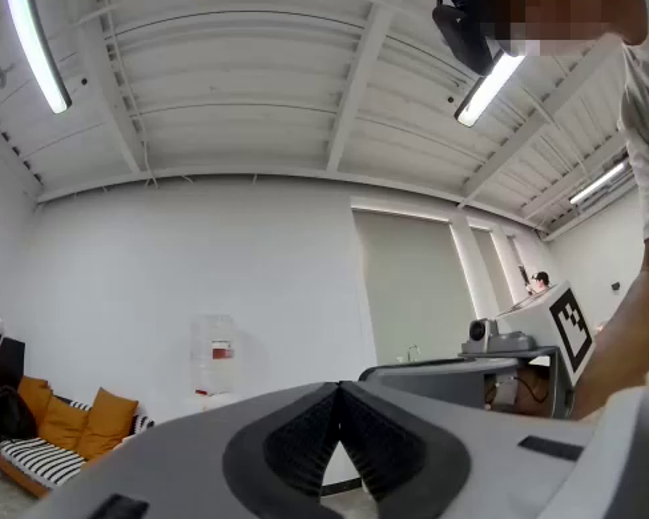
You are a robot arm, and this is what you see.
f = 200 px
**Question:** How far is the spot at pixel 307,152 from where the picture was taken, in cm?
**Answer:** 198.3 cm.

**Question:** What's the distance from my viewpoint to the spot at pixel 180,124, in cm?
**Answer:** 149.0 cm.

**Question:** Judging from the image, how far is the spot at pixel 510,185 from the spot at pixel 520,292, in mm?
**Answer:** 1677 mm.

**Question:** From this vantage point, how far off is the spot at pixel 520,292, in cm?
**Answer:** 233.7 cm.

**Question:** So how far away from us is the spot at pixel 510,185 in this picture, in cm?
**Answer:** 228.0 cm.

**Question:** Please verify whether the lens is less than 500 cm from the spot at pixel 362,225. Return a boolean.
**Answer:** True

